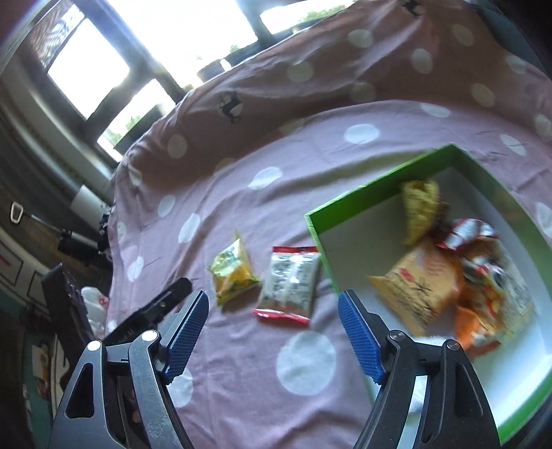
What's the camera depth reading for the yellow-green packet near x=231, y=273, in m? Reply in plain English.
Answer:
Approximately 0.27 m.
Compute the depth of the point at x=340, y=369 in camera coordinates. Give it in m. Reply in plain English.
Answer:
The point at x=340, y=369 sits about 0.17 m away.
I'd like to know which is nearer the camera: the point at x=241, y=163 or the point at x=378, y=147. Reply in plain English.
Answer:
It looks like the point at x=378, y=147 is nearer.
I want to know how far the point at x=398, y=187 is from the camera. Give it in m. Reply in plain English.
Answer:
Its depth is about 0.20 m.
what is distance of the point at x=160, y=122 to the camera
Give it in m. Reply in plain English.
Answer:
I'd estimate 0.52 m.
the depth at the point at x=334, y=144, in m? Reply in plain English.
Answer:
I'd estimate 0.35 m.
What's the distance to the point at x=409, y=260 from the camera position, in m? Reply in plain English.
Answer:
Maybe 0.16 m.
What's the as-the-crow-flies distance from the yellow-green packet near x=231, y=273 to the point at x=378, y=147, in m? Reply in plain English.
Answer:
approx 0.30 m
